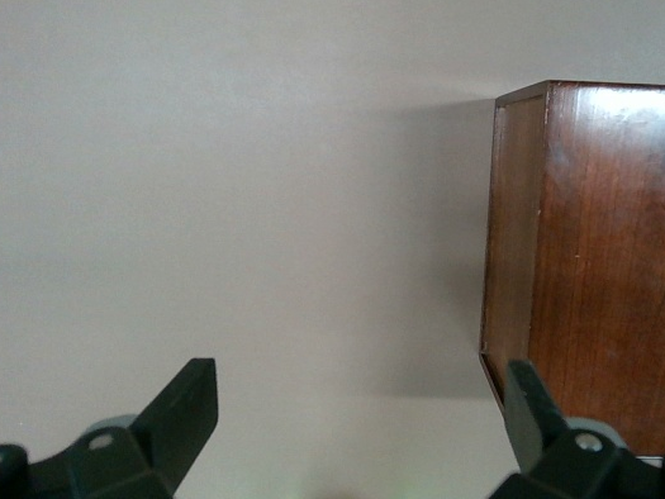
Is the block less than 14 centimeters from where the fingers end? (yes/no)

No.

